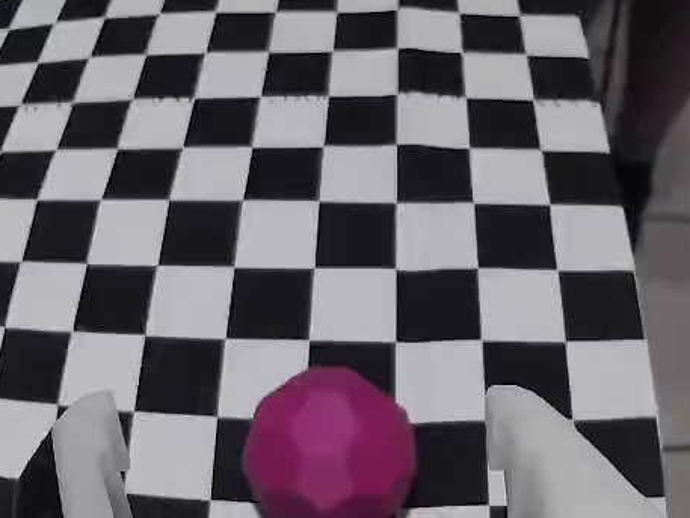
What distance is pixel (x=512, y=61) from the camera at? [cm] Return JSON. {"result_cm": 24.6}
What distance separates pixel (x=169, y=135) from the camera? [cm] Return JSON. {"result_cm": 23.1}
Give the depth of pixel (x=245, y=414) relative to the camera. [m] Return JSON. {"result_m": 0.183}
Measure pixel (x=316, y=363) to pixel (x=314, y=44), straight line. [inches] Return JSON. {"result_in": 4.3}
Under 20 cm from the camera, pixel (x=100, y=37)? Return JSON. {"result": false}
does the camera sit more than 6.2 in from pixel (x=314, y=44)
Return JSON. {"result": true}
